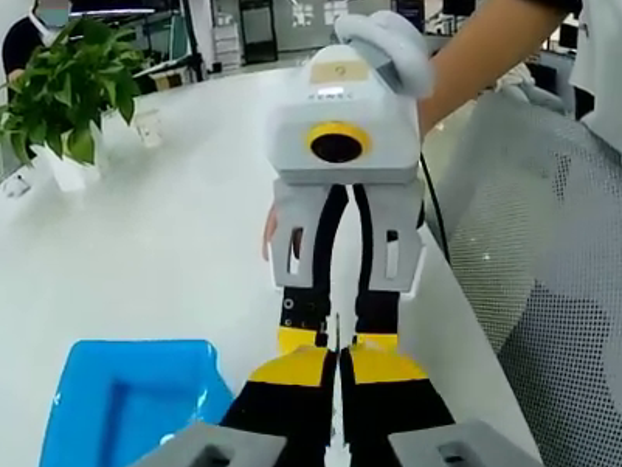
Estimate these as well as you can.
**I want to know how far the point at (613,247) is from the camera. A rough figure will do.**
Approximately 177 millimeters.

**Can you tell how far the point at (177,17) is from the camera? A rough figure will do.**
Approximately 1378 millimeters.

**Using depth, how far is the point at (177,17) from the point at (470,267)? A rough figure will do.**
Approximately 1829 millimeters.

